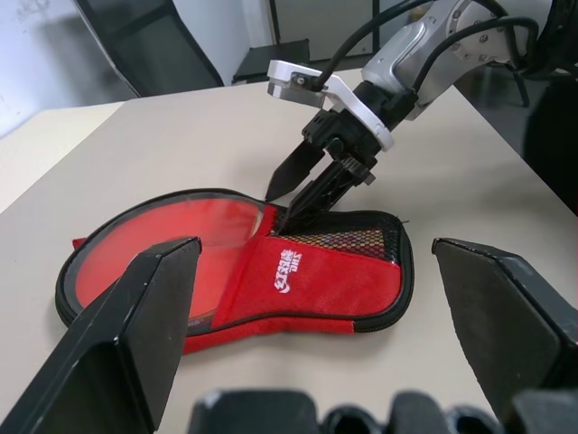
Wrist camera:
> Checking: how far is point (128, 273) from my camera right now? Measure in meters. Format: JSON
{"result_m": 0.072}
> closer one? point (146, 377) / point (562, 273)
Format: JSON
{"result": "point (146, 377)"}
> How much farther than point (489, 215) is point (457, 171) from the camera? Measure in meters. Format: JSON
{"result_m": 0.057}
> How much distance separates the camera from point (131, 412)? Measure in meters. Format: JSON
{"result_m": 0.064}
> Depth to point (153, 363), please. Measure in meters. Format: JSON
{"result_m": 0.067}
> Judging from the image, how far is point (489, 215) from point (128, 273)? Measure in meters. Format: JSON
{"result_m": 0.300}
